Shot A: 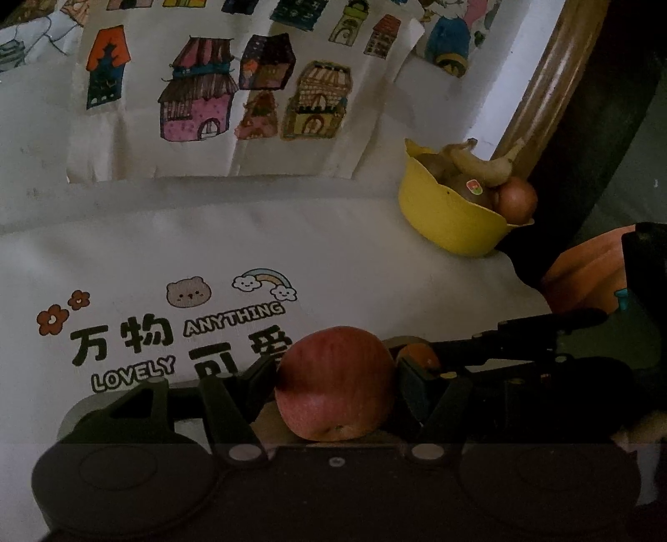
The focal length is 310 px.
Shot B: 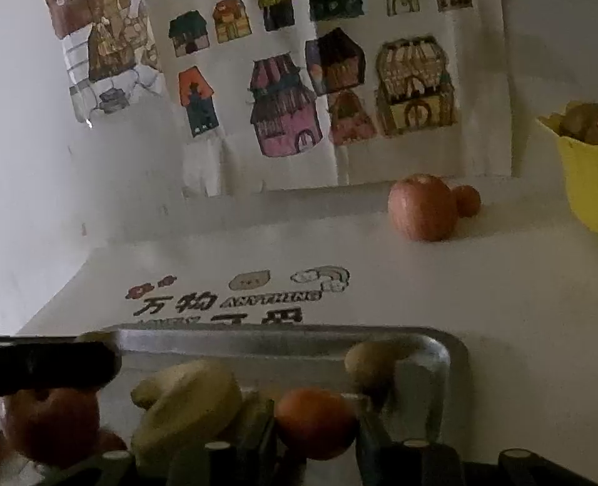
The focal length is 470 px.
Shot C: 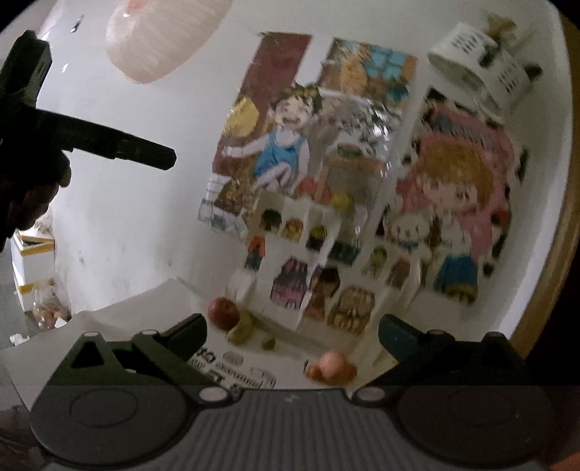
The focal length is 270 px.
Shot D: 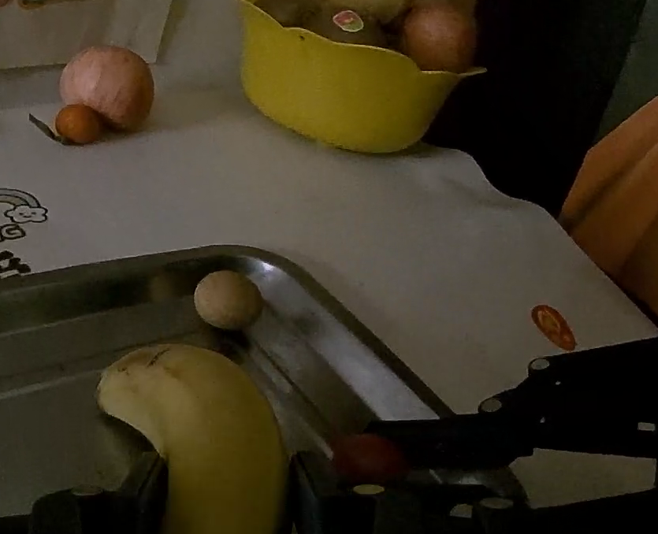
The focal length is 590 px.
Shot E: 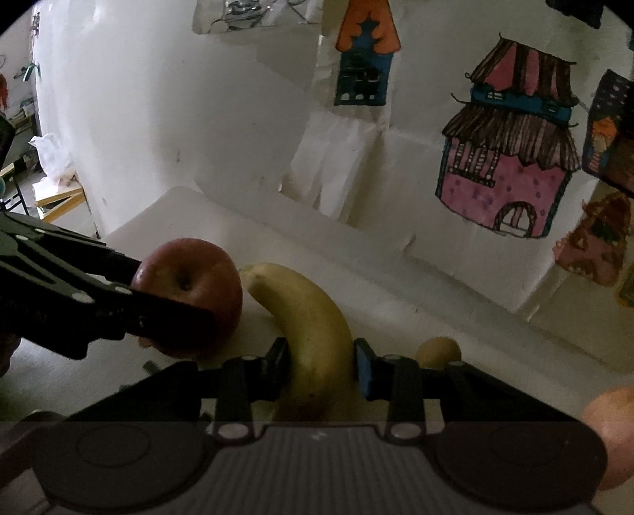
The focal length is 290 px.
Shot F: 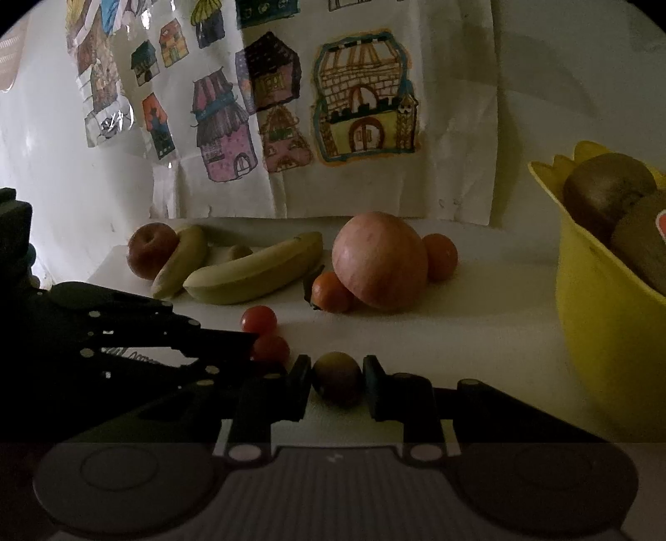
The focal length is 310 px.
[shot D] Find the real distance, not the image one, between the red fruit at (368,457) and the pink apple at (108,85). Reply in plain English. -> Best guess: 30.8 cm.
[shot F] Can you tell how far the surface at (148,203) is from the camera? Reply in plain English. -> Close to 36.5 cm.
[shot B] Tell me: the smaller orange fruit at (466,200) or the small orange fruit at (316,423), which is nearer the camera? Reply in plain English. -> The nearer one is the small orange fruit.
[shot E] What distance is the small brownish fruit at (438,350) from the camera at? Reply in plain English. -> It's roughly 15.6 cm from the lens.
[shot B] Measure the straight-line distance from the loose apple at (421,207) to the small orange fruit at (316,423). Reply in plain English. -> Best guess: 30.8 cm.
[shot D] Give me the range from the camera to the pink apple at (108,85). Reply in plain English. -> It's 36.9 cm away.
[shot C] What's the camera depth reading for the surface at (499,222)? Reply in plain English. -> 40.7 cm.
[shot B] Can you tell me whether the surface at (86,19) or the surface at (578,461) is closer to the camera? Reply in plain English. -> The surface at (578,461), it seems.
